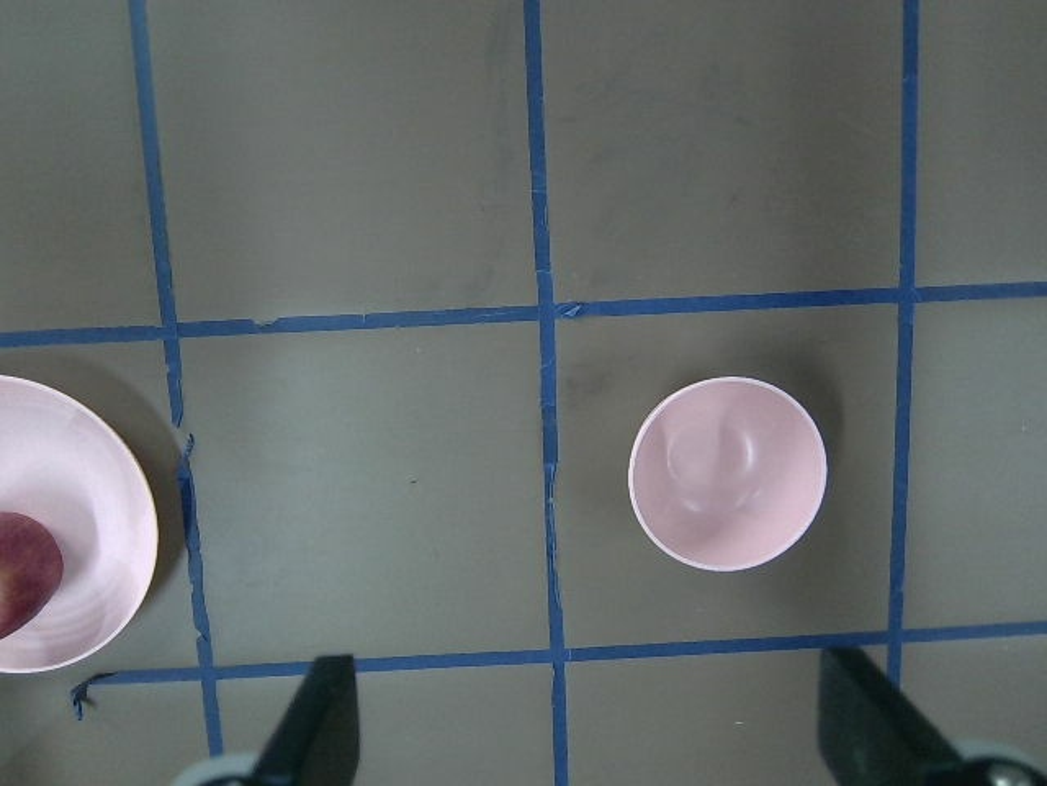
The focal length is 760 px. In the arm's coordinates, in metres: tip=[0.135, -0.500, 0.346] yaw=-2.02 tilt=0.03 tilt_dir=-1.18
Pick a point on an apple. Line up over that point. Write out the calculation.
Apple: at (30, 557)
Where the gripper would land: (538, 441)
Offset right in the image ~ -0.318 m
Offset up in the image ~ -0.059 m
Image right, in the arm's axes = (cos(yaw), sin(yaw)) = (cos(-2.02), sin(-2.02)) = (-0.434, -0.901)
Image up, in the arm's axes = (-sin(yaw), cos(yaw)) = (0.901, -0.434)
Move = offset right * image right + offset up * image up = -0.318 * (-0.434, -0.901) + (-0.059) * (0.901, -0.434) = (0.085, 0.312) m
New position = tip + move = (0.135, -0.500) + (0.085, 0.312) = (0.220, -0.188) m
Distance to move = sqrt(0.085**2 + 0.312**2) = 0.323 m
Lined up to begin with (within 0.02 m)? 0.323 >= 0.02, so no
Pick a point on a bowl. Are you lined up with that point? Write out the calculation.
Bowl: at (728, 467)
Where the gripper would land: (538, 441)
Offset right in the image ~ 0.127 m
Offset up in the image ~ -0.021 m
Image right, in the arm's axes = (cos(yaw), sin(yaw)) = (cos(-2.02), sin(-2.02)) = (-0.434, -0.901)
Image up, in the arm's axes = (-sin(yaw), cos(yaw)) = (0.901, -0.434)
Move = offset right * image right + offset up * image up = 0.127 * (-0.434, -0.901) + (-0.021) * (0.901, -0.434) = (-0.074, -0.105) m
New position = tip + move = (0.135, -0.500) + (-0.074, -0.105) = (0.061, -0.605) m
Distance to move = sqrt((-0.074)**2 + (-0.105)**2) = 0.128 m
Lined up (within 0.02 m)? 0.128 >= 0.02, so no
